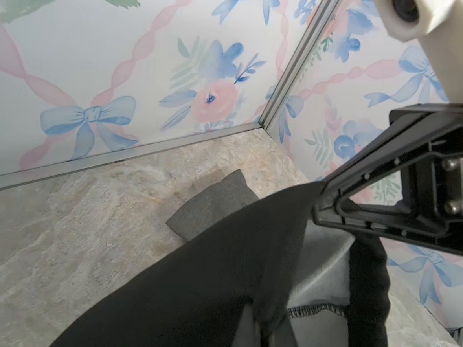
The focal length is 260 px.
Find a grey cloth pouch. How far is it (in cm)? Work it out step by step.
Pixel: (228, 195)
Edges: (172, 229), (246, 185)
Span in the image = sqrt((246 - 172)^2 + (229 - 185)^2) = 86 px
True span: about 15.2 cm
Distance from the camera = focal length * true span / span in the image = 260 * 15.2 / 86 = 46.0 cm
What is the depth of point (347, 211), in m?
0.143
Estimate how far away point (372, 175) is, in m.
0.138
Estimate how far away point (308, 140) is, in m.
0.796
